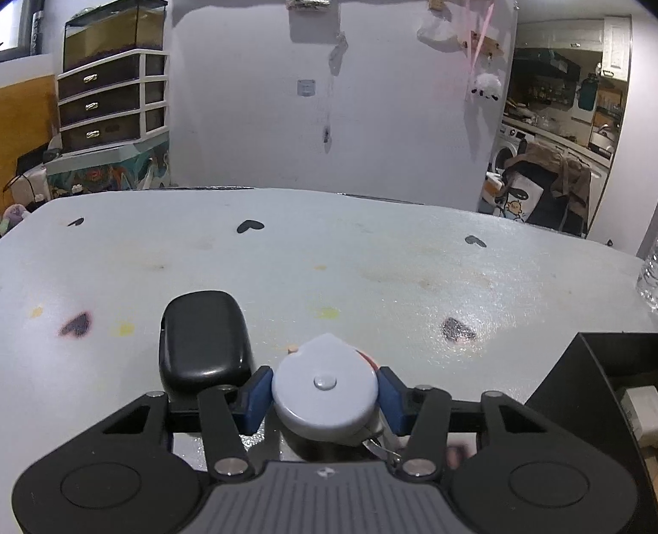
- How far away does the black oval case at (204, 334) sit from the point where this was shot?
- about 154 millimetres
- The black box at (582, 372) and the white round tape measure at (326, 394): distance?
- about 130 millimetres
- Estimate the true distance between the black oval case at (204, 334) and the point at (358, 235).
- about 207 millimetres
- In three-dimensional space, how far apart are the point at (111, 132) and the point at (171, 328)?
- about 885 millimetres
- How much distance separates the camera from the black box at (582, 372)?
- about 114 millimetres
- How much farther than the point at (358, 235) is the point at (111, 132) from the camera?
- about 378 millimetres
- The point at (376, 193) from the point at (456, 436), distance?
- about 997 millimetres
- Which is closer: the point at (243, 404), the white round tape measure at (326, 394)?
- the point at (243, 404)
